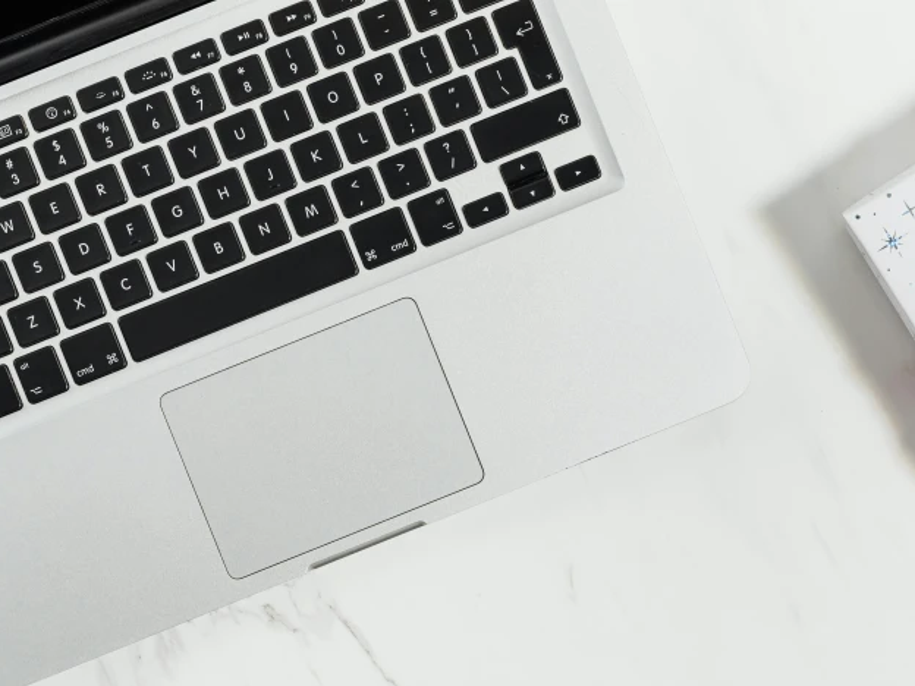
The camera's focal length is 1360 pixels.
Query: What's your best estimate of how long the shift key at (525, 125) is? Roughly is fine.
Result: 4 cm.
